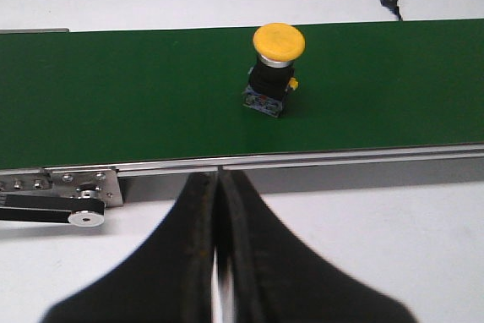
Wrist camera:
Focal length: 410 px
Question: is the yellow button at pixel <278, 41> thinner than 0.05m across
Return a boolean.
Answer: True

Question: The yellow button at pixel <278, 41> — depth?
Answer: The yellow button at pixel <278, 41> sits about 29.9cm away.

